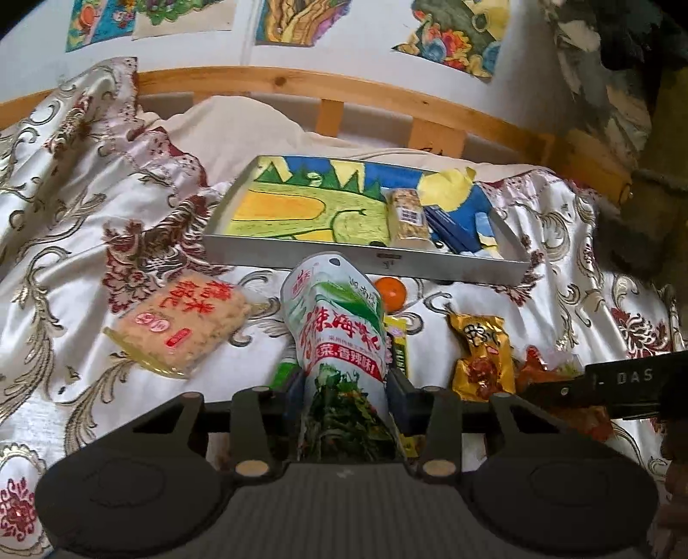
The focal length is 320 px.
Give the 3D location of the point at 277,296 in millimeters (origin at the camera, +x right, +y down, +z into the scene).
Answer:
(-62, -2, 283)

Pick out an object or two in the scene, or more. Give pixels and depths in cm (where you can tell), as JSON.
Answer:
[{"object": "small orange", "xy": [388, 294]}, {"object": "tray", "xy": [369, 257], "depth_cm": 30.6}, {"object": "rice cake packet", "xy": [181, 326], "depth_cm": 19.9}, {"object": "dark blue packet", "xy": [447, 225], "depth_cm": 40.1}, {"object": "long snack bar", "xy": [406, 219], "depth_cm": 35.3}, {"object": "bed", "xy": [537, 326], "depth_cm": 27.4}]

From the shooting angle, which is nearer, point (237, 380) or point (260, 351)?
point (237, 380)

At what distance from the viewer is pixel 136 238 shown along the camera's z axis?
0.251 meters

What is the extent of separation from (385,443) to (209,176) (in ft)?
1.580

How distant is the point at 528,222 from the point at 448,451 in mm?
450

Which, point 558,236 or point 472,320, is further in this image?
point 558,236

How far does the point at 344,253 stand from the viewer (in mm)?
304

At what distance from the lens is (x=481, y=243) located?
0.379 metres

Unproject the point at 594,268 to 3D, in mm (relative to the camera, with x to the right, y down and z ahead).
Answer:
(345, -43, 343)

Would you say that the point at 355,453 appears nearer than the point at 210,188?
Yes

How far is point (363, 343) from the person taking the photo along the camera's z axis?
0.151m

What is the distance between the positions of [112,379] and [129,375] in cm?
1.5

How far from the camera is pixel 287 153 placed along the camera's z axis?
490 mm

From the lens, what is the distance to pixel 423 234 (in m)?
0.339

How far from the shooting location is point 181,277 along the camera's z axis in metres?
0.249

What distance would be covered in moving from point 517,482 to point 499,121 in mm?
716

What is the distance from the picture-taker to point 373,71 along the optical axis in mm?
544
